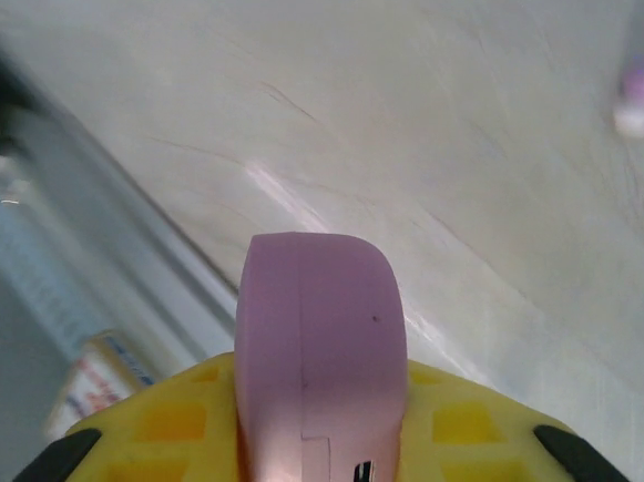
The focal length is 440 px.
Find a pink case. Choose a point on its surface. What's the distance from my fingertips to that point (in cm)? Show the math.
Where the fingertips would meet: at (315, 381), depth ~ 9.3 cm
Pink case: at (322, 351), depth ~ 6.0 cm
Ahead = object depth - fingertip depth = 6.0 - 9.3 = -3.3 cm
Right of the fingertips ~ 0.0 cm
Down from the fingertips ~ -1.6 cm
Straight-line distance = sqrt(ahead**2 + right**2 + down**2) = sqrt((-3.3)**2 + 0.0**2 + (-1.6)**2) = 3.7 cm
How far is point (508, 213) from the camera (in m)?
0.171
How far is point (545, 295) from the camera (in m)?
0.167
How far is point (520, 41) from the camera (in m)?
0.164
